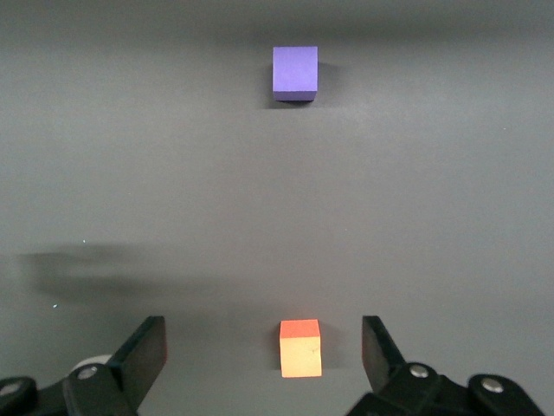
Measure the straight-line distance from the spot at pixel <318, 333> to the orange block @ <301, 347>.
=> 0.034 m
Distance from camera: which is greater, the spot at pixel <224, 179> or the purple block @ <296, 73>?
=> The spot at pixel <224, 179>
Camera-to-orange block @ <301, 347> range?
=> 0.504 m
